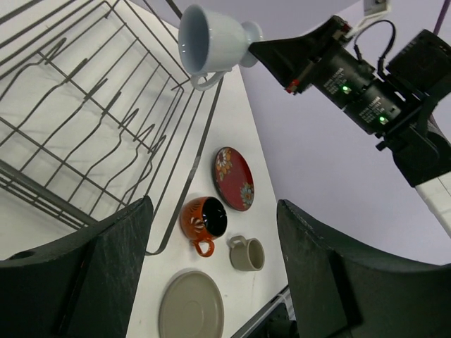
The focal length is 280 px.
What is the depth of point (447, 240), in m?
0.664
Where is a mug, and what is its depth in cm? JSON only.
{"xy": [215, 42], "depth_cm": 33.2}
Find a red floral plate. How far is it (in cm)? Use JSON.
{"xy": [232, 176], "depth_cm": 68.0}
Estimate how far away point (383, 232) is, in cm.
73.8
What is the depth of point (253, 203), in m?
0.737
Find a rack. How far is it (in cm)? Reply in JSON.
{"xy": [102, 109], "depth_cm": 43.0}
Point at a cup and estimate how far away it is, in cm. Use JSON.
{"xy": [246, 251], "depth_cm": 56.0}
